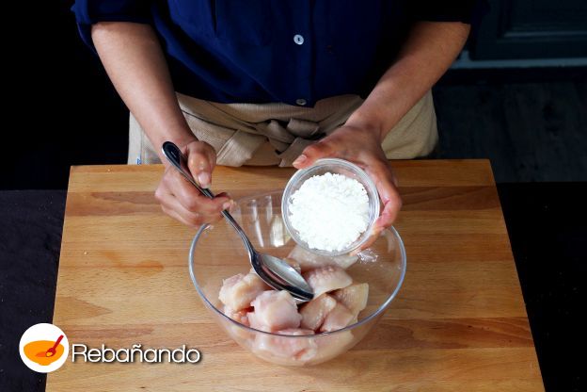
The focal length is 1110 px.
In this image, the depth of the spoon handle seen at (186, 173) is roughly 110.0 cm.
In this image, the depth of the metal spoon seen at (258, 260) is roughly 114.0 cm.
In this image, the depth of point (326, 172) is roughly 111.8 cm.
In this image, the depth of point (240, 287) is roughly 110.6 cm.
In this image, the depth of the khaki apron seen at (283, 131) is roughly 133.9 cm.
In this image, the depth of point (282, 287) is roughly 111.3 cm.
